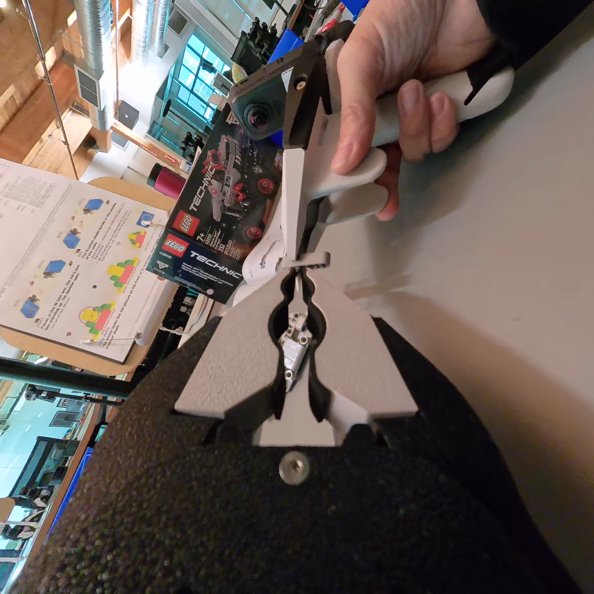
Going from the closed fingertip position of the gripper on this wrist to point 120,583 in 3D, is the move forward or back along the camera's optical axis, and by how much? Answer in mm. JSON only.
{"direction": "back", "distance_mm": 116}

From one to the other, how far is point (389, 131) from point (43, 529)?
206.8cm

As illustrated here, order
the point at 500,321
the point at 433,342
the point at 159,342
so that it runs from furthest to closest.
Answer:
the point at 159,342 → the point at 433,342 → the point at 500,321

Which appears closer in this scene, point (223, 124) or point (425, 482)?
point (425, 482)

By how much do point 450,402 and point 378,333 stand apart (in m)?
0.03

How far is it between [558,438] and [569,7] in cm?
20.2

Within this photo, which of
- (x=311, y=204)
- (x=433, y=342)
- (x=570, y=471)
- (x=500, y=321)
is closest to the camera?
(x=570, y=471)

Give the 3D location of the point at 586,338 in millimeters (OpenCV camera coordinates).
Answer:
(107, 15, 93)

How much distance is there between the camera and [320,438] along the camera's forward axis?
0.17 meters

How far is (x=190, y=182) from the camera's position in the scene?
383mm

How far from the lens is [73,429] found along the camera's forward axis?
11.252 ft

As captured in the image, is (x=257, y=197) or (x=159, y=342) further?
(x=159, y=342)

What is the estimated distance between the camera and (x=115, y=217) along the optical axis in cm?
47.2

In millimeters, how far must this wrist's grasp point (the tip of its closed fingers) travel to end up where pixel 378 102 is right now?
124

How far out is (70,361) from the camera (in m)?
0.41

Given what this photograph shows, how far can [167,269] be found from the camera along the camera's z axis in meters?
0.40

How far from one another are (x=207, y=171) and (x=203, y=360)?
1.336ft

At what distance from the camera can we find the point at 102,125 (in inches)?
195.15

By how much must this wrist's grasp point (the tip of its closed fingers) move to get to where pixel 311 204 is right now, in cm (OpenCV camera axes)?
(1.0, -5.1, 2.4)

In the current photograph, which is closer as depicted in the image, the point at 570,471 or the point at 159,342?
the point at 570,471

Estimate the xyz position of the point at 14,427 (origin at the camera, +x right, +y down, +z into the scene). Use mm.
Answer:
(-4719, 2175, 4157)

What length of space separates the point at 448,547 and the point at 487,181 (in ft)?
0.58

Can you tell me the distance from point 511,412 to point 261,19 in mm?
6983

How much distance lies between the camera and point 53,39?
3.45m

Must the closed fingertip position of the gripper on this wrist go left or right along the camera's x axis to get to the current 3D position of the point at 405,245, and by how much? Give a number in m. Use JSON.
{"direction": "right", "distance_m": 0.077}

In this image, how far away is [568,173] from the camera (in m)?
0.12

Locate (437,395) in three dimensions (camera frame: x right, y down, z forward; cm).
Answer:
(3.9, 2.7, 6.8)
